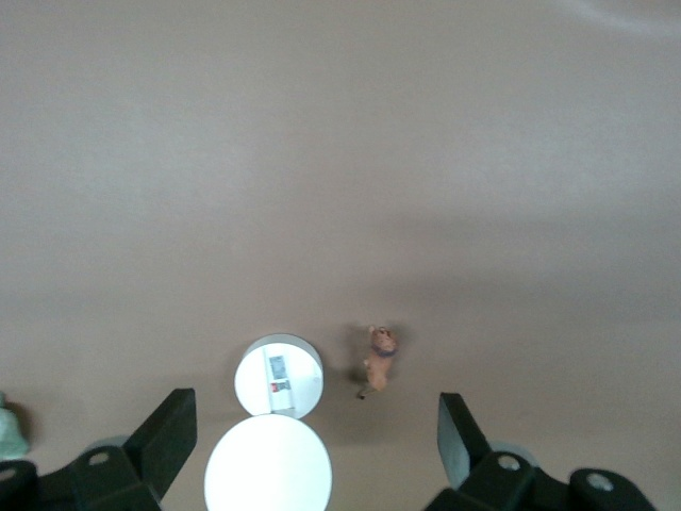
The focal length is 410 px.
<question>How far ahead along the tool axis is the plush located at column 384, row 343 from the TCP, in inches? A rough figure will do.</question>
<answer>14 in</answer>
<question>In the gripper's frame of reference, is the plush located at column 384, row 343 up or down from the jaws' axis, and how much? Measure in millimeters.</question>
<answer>down: 77 mm</answer>
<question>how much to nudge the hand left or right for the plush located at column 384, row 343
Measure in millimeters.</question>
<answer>right: 62 mm</answer>
